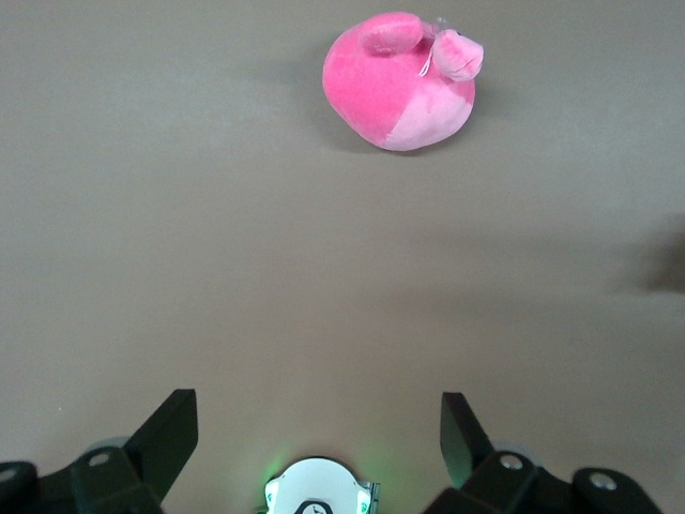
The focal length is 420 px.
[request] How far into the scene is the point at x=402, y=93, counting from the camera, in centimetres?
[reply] 43.8 centimetres.
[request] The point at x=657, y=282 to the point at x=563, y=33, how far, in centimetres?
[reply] 37.5 centimetres.
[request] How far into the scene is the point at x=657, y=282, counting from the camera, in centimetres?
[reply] 60.1 centimetres.
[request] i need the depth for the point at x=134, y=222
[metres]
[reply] 0.616 metres.
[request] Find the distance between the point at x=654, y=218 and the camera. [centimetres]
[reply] 58.0 centimetres.
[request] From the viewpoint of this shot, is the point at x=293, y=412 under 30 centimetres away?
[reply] Nope.
